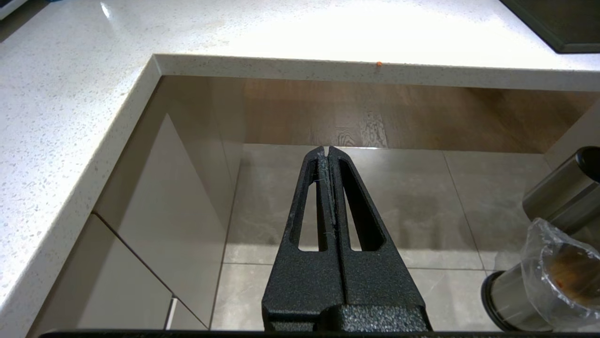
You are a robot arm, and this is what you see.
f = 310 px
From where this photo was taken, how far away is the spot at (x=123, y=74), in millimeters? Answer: About 427 mm.
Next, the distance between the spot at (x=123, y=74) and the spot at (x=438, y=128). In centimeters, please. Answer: About 159.8 cm.
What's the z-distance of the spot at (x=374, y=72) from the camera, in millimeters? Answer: About 475 mm.
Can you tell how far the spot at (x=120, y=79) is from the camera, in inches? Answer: About 16.5 in.
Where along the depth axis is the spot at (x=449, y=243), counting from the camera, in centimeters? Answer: About 122.5 cm.
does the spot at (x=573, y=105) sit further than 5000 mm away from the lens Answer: No.
